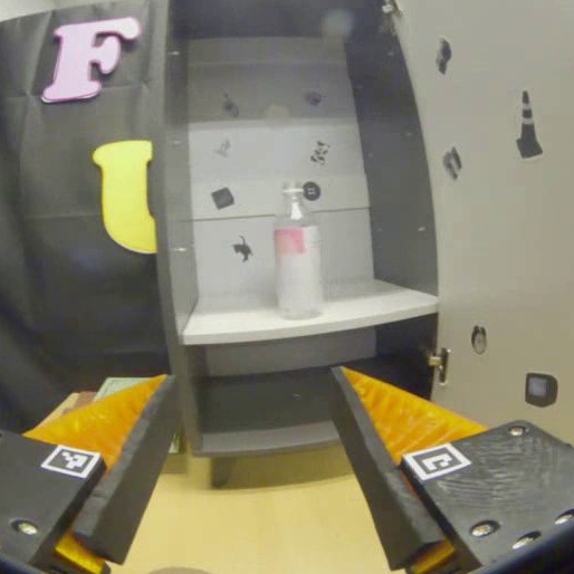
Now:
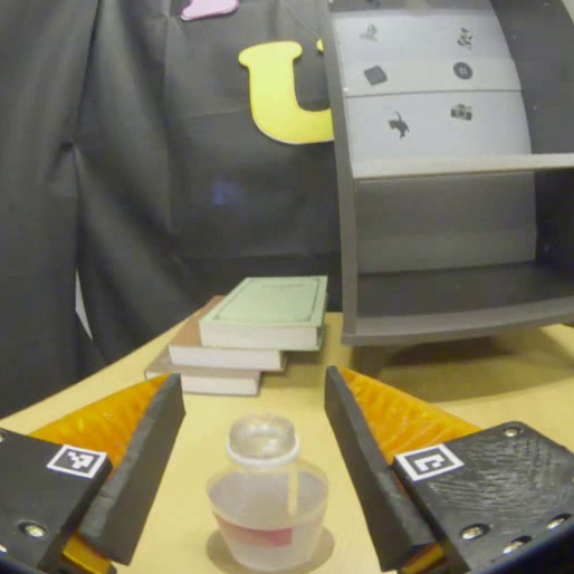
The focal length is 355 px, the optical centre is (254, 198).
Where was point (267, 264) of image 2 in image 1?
[126, 360]
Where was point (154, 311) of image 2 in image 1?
[29, 397]
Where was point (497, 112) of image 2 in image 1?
[341, 233]
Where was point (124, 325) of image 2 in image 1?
[6, 408]
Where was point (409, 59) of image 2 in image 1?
[258, 178]
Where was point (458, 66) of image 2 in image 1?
[307, 185]
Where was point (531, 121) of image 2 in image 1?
[374, 242]
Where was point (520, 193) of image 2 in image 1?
hidden
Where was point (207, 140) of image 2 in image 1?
[58, 243]
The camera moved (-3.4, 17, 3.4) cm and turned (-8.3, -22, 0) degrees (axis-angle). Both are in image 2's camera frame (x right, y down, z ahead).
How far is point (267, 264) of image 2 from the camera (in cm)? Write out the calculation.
Same point in image 1: (126, 360)
Lens distortion: too large to triangulate
Depth ≈ 86.3 cm
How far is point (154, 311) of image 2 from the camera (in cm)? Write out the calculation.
Same point in image 1: (29, 397)
Lens distortion: too large to triangulate
Depth ≈ 97.3 cm
